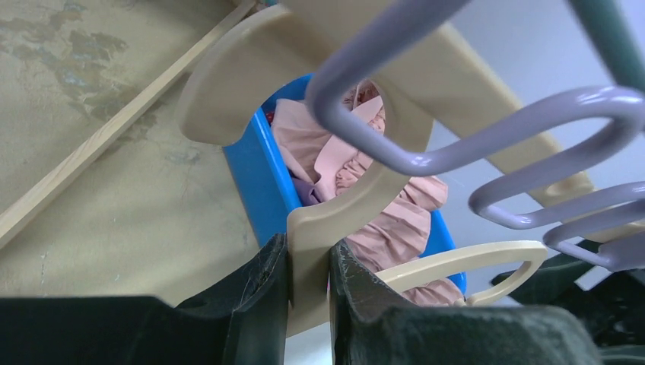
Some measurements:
Operator: the depth at point column 2, row 202? Round it.
Robot: 11 inches
Operator: Estimate the distance between the camera and point column 39, row 50. Round it.
Robot: 14 inches
Operator: Between point column 32, row 16 and point column 284, row 260, which is at greater depth?
Robot: Point column 32, row 16
